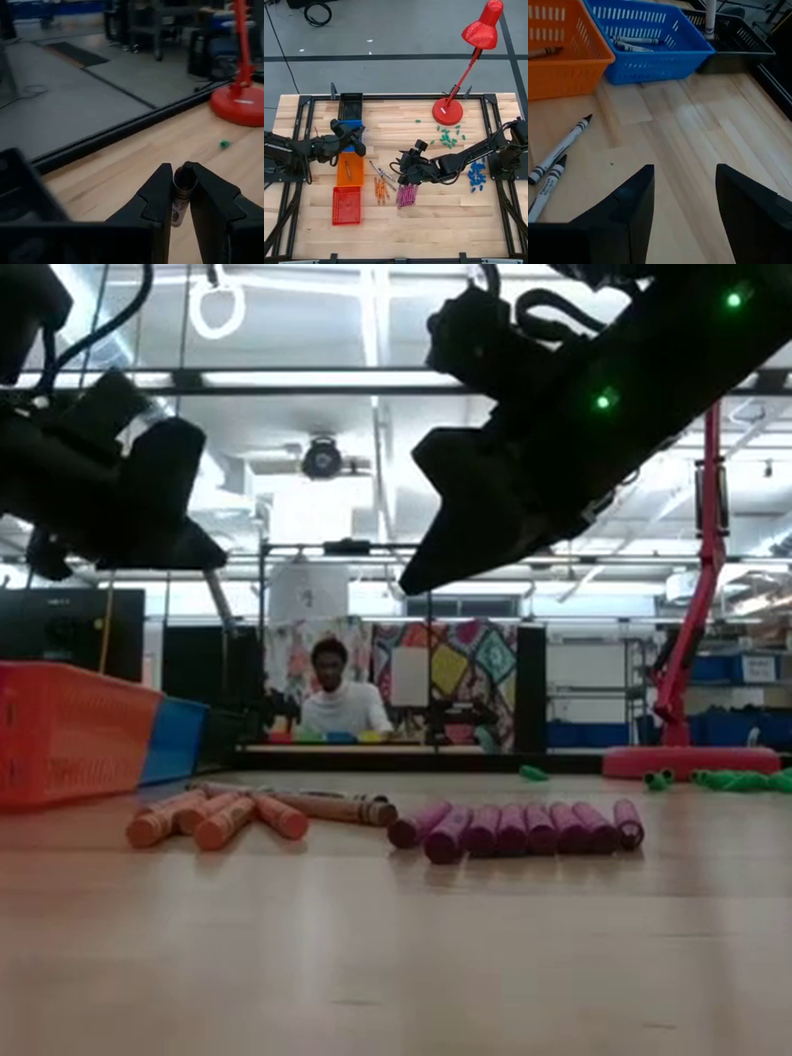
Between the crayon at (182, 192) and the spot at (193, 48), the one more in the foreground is the crayon at (182, 192).
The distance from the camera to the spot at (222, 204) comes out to 0.06 meters.
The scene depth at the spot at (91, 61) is 3.54 meters.
